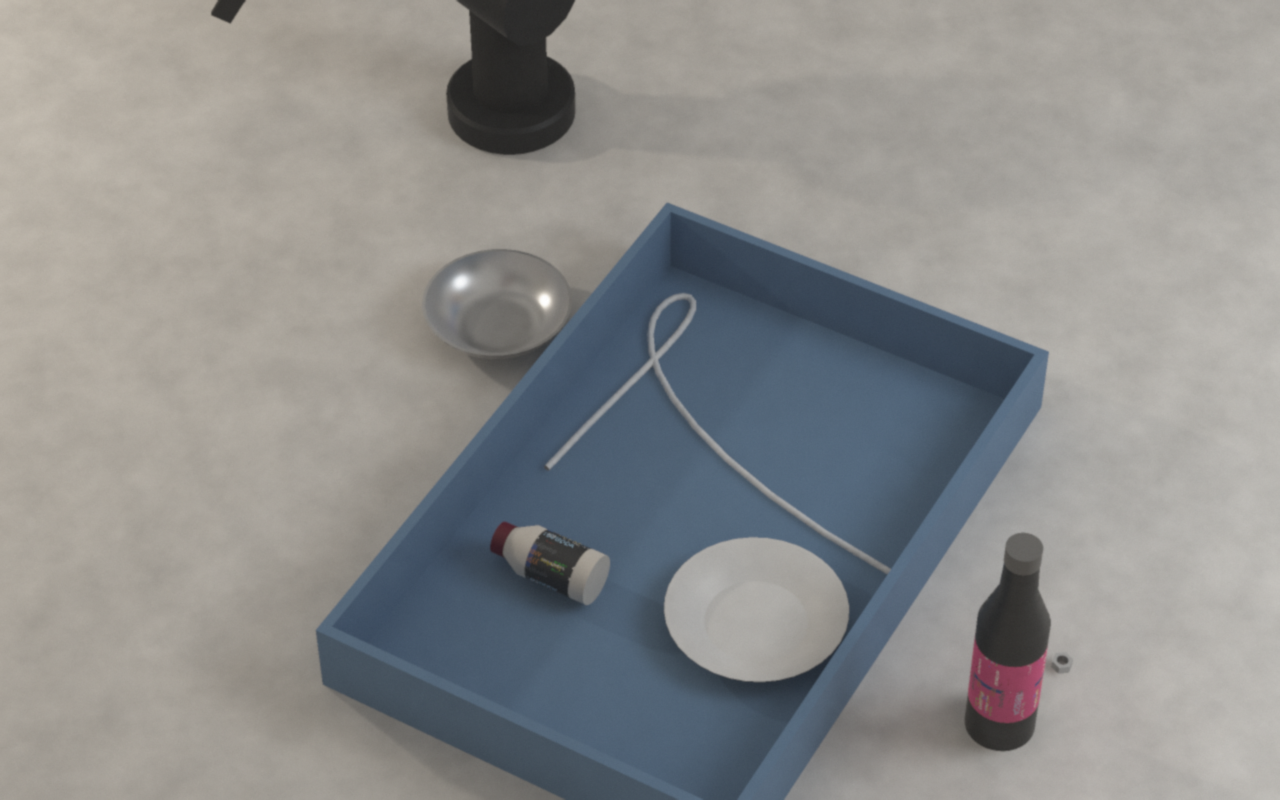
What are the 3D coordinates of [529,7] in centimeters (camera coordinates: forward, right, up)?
(292.8, -10.7, 37.9)

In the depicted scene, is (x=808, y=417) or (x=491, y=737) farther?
(x=808, y=417)

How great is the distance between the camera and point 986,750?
255.1cm

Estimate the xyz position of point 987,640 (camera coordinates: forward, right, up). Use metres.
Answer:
(2.457, 0.282, -0.195)

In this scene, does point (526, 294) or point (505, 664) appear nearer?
point (505, 664)

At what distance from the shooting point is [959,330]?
279.1cm

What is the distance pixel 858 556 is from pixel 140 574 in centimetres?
63.6

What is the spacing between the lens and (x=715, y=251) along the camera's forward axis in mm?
2894

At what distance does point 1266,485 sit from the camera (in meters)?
2.751

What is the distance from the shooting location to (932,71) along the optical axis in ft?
10.301

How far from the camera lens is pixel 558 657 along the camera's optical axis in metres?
2.615

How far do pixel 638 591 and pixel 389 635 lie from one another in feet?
0.727

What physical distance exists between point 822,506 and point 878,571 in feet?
0.292

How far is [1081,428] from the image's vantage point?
2799 millimetres

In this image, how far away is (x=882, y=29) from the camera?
3.185 metres

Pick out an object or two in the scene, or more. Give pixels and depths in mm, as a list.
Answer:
- bottle (1009, 652): 2452 mm

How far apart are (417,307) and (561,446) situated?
231 millimetres

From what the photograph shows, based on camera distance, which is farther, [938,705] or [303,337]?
[303,337]
